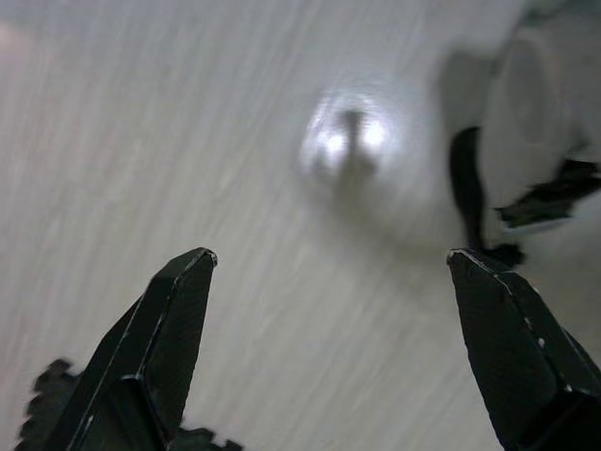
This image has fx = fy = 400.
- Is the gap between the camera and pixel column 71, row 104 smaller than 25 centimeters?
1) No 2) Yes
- 1) No
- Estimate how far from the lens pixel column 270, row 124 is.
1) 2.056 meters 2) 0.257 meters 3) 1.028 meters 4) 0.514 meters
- 4) 0.514 meters
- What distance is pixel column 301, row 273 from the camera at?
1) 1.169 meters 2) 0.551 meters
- 2) 0.551 meters
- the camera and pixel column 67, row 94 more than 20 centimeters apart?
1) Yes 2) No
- 1) Yes
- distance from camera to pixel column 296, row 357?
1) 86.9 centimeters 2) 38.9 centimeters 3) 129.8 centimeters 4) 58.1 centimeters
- 4) 58.1 centimeters
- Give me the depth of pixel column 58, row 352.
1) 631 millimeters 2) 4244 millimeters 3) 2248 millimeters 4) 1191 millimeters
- 1) 631 millimeters
